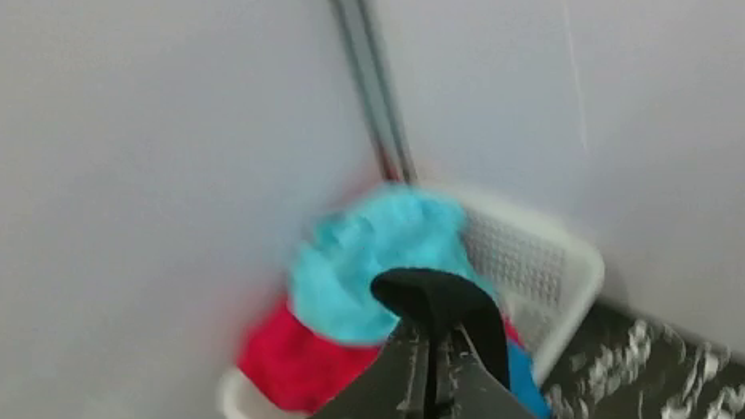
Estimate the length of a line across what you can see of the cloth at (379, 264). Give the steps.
Actual span ≈ 19.4 cm
Endpoints: (292, 300), (459, 233)
Span in pixels = sqrt((459 - 292)^2 + (300 - 233)^2) = 180 px
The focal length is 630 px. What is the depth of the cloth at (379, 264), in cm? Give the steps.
Distance from the camera = focal length * actual span / span in pixels = 630 * 19.4 / 180 = 67.9 cm
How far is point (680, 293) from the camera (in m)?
0.650
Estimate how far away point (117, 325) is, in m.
0.507
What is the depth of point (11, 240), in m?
0.410
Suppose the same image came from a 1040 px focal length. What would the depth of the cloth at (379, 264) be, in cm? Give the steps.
Distance from the camera = focal length * actual span / span in pixels = 1040 * 19.4 / 180 = 112.1 cm
